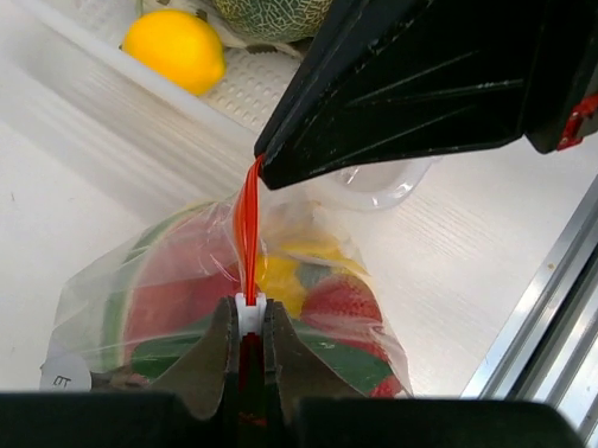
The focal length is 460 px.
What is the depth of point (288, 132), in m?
0.142
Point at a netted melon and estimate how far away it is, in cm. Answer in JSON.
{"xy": [271, 4], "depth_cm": 33.4}
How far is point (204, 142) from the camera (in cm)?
41.3
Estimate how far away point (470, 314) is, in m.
0.371
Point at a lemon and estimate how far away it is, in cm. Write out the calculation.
Position in the image: (179, 45)
Edge pixels: (137, 20), (223, 73)
Apparent span = √((223 - 137)² + (73 - 20)²) = 101 px
Physical span ≈ 7.8 cm
Distance = focal length · physical span / apparent span = 460 · 7.8 / 101 = 35.5 cm
